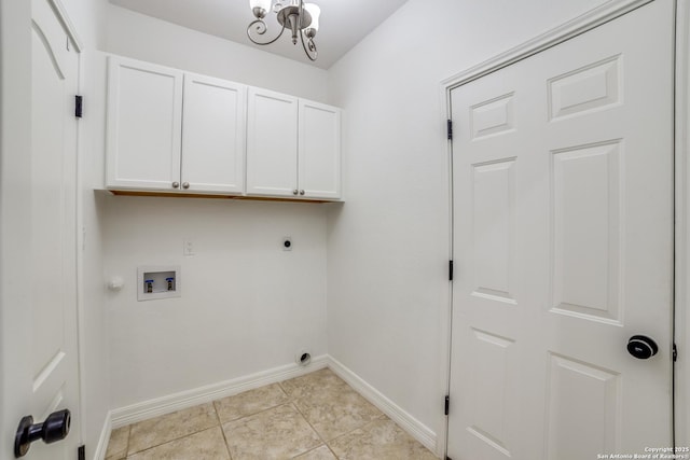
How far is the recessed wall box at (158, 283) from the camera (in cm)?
218.2
